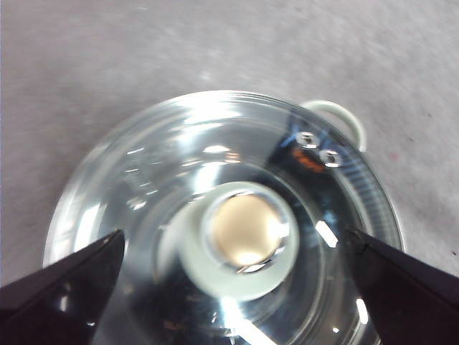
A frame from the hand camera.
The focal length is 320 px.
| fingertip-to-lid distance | 7.2 centimetres. |
